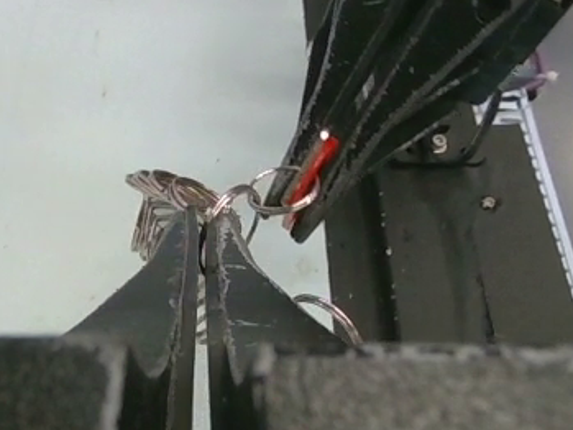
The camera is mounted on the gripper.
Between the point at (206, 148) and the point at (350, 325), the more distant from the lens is the point at (206, 148).
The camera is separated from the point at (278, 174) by 18.7 cm.
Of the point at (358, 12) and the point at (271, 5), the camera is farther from the point at (271, 5).
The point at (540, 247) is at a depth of 46.3 cm.
